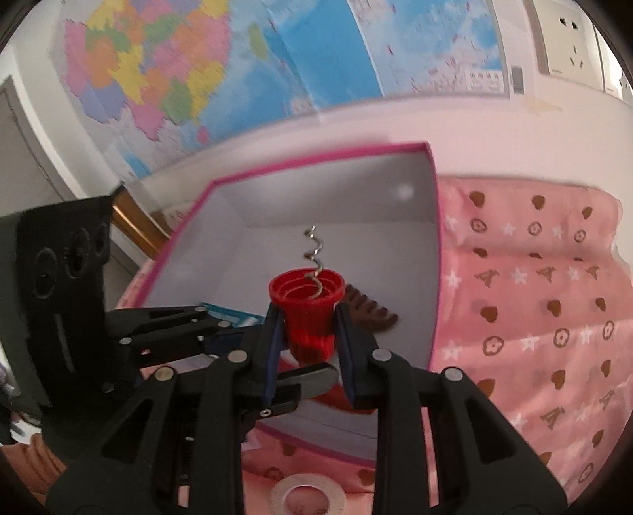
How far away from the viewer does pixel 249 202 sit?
0.34m

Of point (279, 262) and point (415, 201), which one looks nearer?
point (415, 201)

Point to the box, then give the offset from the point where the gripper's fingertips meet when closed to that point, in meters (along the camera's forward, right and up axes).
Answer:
[326, 158], offset (0.114, 0.019, 0.131)

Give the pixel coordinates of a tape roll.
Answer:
(306, 494)

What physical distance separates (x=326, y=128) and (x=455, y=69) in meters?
0.16

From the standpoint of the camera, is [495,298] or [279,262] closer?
[495,298]

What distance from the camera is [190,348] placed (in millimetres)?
125

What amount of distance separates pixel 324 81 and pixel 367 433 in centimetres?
33.4

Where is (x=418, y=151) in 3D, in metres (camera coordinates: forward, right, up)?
(0.195, 0.103, 0.089)

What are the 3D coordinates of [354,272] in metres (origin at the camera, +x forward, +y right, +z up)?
(0.263, 0.052, -0.026)

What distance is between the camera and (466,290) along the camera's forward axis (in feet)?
0.66

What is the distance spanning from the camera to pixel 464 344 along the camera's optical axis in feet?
0.54

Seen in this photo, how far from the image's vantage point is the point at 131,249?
4.085ft

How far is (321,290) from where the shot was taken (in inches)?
4.71

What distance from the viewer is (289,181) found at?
11.26 inches

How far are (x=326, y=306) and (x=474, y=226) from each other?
0.22 meters

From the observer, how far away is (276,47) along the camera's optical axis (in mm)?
189

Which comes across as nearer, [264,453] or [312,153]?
[264,453]

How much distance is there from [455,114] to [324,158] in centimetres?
14.7
